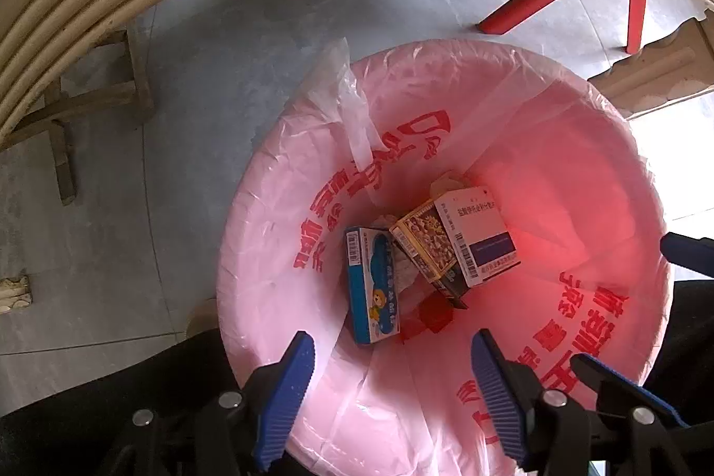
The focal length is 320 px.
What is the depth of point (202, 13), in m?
0.33
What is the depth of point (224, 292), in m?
0.12
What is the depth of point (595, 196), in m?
0.18
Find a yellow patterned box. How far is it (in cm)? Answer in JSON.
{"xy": [429, 246], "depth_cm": 27.8}
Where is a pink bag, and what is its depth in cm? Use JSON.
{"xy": [270, 256], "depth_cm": 15.4}
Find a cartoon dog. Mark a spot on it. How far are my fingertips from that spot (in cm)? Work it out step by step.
Where the fingertips would meet: at (395, 342), depth ≈ 13.1 cm
Cartoon dog: at (378, 301), depth ≈ 30.8 cm
Forward = object depth - fingertip depth = 30.8 - 13.1 = 17.7 cm
Right of the fingertips ≈ -1.6 cm
Down from the fingertips ≈ 0.7 cm
Distance = √(forward² + right² + down²) = √(17.7² + (-1.6)² + 0.7²) = 17.8 cm
